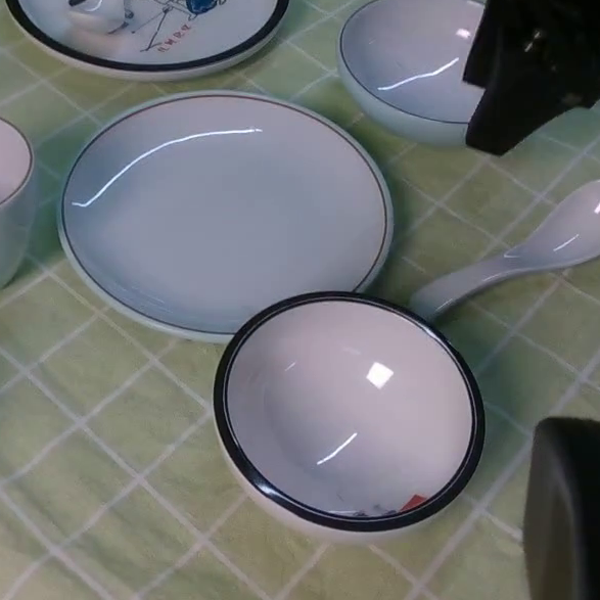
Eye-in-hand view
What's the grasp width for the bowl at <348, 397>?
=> 111 mm
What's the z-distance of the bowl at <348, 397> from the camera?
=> 419 mm
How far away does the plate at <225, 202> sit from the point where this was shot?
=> 516 mm
